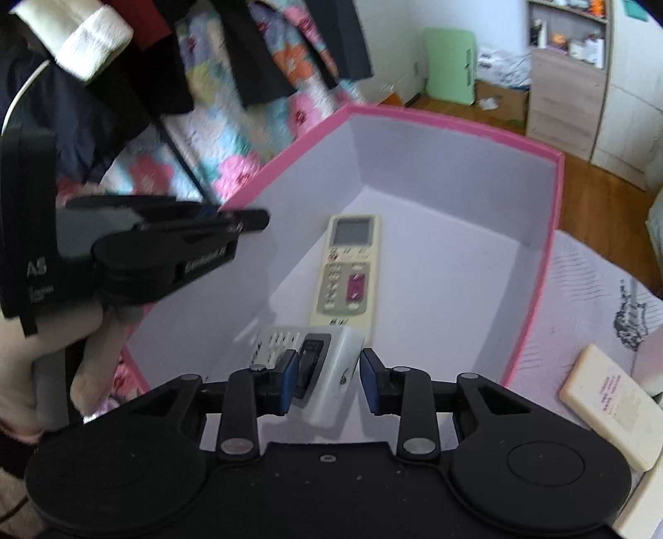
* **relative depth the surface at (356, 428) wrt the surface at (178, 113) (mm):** -302
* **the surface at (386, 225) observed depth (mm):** 313
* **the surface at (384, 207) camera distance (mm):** 328
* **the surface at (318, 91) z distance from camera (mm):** 890
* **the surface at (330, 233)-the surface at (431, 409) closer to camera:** surface at (431, 409)
